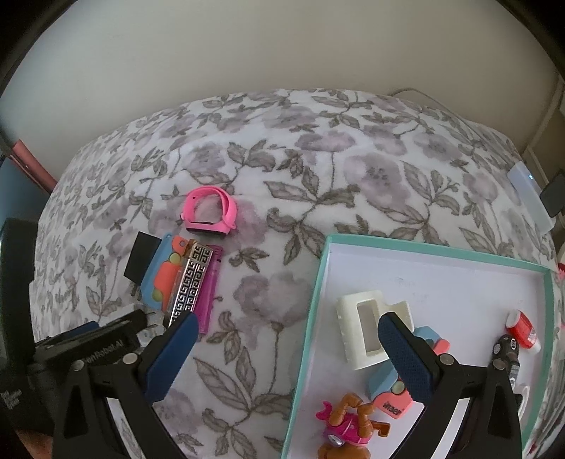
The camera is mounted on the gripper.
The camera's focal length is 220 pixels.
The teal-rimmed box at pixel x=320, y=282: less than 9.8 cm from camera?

no

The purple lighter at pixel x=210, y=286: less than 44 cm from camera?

yes

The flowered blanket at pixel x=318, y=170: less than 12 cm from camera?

no

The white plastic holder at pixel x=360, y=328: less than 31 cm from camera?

yes

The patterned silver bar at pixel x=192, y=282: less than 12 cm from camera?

no

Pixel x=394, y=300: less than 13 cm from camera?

no

